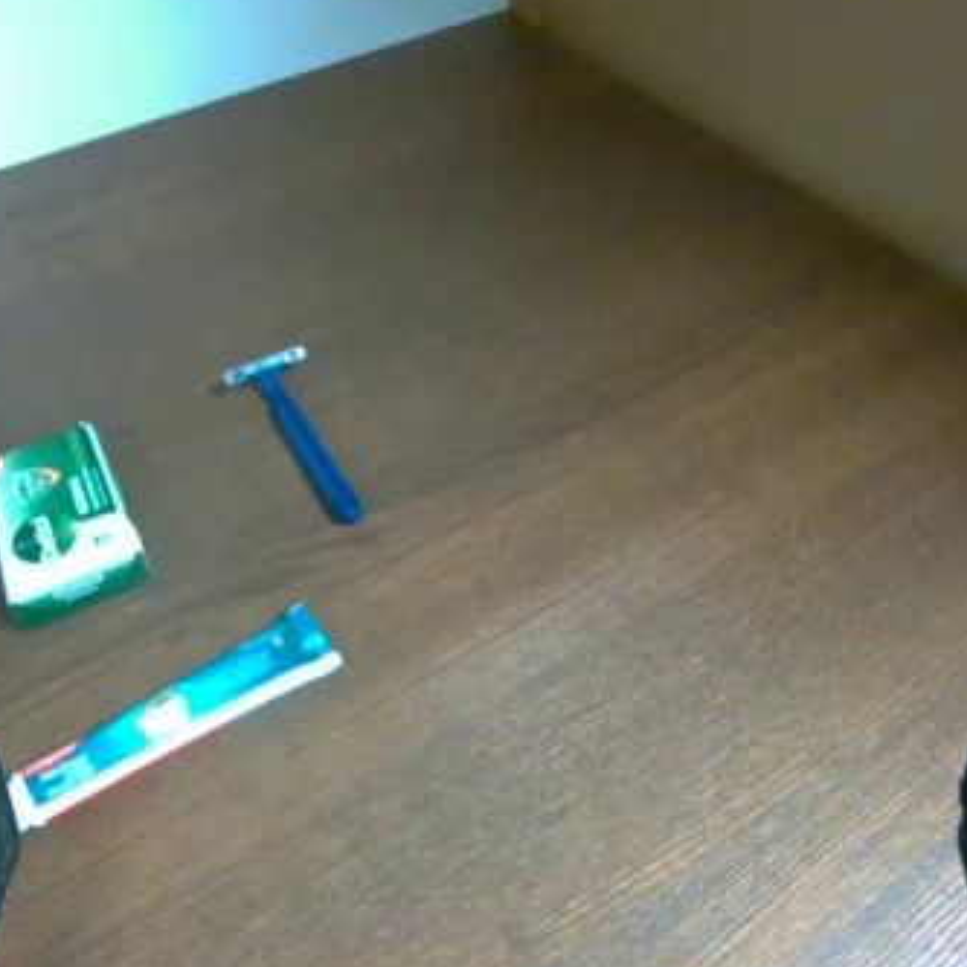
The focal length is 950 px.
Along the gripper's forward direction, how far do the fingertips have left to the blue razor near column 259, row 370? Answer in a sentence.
Along the gripper's pointing direction, the blue razor near column 259, row 370 lies ahead of the fingertips by 40.0cm.
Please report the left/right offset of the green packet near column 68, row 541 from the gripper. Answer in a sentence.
Laterally, the green packet near column 68, row 541 lies away from the gripper tips by 17.1cm left.
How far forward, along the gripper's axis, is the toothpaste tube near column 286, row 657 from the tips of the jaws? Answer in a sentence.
Looking down the gripper's axis, the fingertips are behind the toothpaste tube near column 286, row 657 by 24.2cm.
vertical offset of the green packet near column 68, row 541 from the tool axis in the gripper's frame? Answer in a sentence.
For the arm to point straight at the green packet near column 68, row 541, its up/down shift in the gripper's frame is 13.1cm down.
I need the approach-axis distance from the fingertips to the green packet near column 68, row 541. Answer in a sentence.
To be level with the green packet near column 68, row 541, the gripper must still advance 27.8cm.
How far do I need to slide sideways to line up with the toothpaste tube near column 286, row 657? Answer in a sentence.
In the left-right direction, the toothpaste tube near column 286, row 657 is displaced from the claw by 7.3cm left.
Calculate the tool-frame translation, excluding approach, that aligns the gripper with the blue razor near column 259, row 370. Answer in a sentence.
The sideways and vertical offset from the gripper's axis to the blue razor near column 259, row 370 is 11.0cm left and 9.6cm down.
